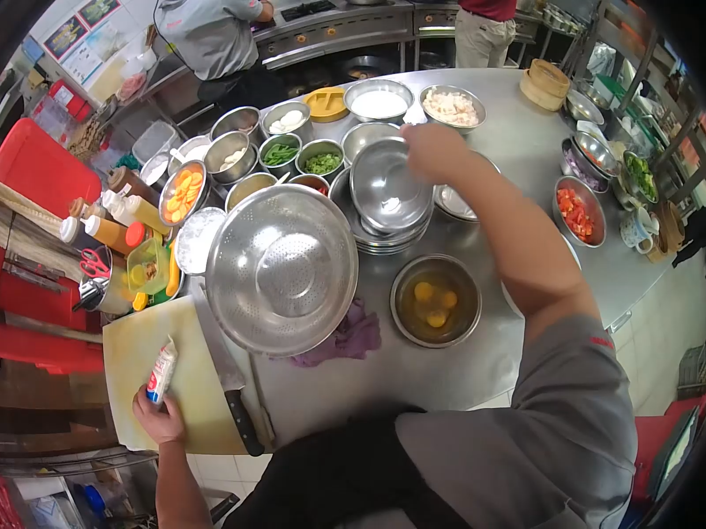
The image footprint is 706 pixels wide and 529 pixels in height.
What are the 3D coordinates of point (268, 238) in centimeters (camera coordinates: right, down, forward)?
(-15.2, -4.8, 47.5)

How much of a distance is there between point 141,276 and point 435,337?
0.661m

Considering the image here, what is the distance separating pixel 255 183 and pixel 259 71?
741mm

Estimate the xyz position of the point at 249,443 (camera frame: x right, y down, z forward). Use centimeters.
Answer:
(-17.2, 31.5, 37.4)

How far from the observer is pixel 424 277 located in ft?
1.588

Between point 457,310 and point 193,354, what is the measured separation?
50.7cm

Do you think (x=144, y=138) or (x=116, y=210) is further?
(x=144, y=138)

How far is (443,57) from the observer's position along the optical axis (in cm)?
160.8

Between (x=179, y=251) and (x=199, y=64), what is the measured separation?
81.5cm

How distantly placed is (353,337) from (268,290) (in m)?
0.173

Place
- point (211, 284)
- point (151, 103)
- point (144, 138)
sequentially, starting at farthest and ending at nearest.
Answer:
point (144, 138), point (151, 103), point (211, 284)

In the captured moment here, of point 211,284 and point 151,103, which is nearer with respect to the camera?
point 211,284

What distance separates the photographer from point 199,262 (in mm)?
514

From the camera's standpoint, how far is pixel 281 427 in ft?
1.430

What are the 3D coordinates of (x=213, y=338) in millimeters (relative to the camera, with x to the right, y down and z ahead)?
(-266, 144, 460)

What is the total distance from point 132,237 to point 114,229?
60mm

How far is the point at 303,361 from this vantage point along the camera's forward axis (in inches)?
16.68

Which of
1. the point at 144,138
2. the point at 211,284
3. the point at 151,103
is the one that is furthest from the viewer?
the point at 144,138

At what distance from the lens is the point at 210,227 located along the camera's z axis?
523mm

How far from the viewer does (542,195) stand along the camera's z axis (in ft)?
1.832

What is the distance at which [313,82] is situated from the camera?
5.159ft

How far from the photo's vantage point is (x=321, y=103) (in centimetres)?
66.0
